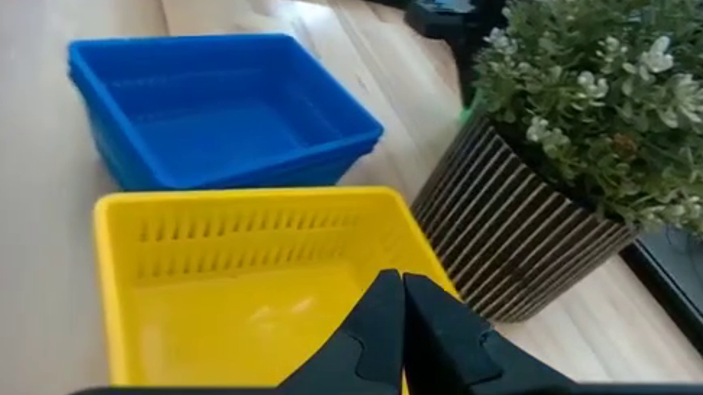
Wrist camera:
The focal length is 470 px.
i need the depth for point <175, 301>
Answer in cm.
That's 23.2 cm.

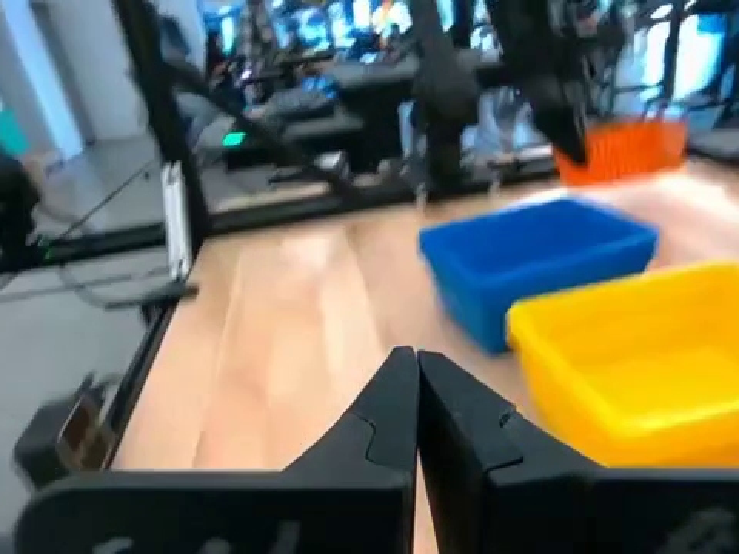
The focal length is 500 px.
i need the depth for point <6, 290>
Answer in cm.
That's 283.3 cm.

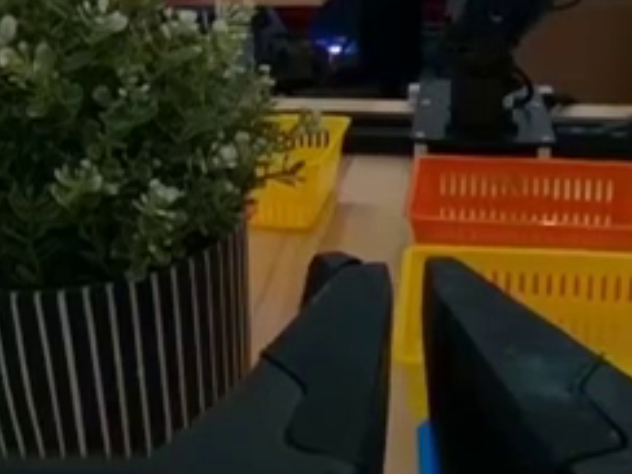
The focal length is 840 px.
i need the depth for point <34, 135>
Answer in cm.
That's 27.4 cm.

